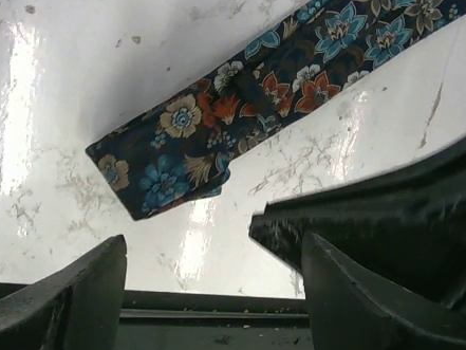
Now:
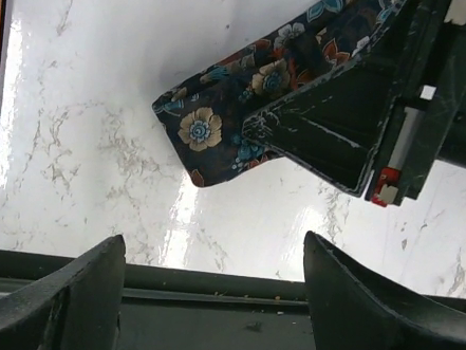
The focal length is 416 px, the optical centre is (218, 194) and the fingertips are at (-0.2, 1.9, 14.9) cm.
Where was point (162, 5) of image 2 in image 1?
[104, 55]
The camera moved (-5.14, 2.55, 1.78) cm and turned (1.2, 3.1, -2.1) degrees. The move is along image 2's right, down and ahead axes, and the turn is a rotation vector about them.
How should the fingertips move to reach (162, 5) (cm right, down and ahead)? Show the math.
Match in image 1: (104, 55)
Lens distortion: small
Without the rotation = (104, 55) rotated by (-1.2, -3.1, 2.1) degrees = (85, 58)
Parallax in x = 85 - 162 = -77 px
Pixels from centre = 85 - 218 = -133 px
Depth = (focal length · move right - pixels from centre · move ahead) / parallax = (416 · (-5.14) - (-133) · 1.78) / (-77) = (-2138.24 - (-236.74)) / (-77) = -1901.5 / (-77) = 24.7 cm
Right of the camera = (x - centre x) · depth / focal length = (162 - 218) · 24.7 / 416 = -3.3 cm
Down from the camera = (y - centre y) · depth / focal length = (5 - 194) · 24.7 / 416 = -11.2 cm
From the fingertips = (right, down, depth) - fingertips = (-3.3, -11.2, 24.7) - (-0.2, 1.9, 14.9) = (-3.1, -13.1, 9.8) cm
Between the fingers? no
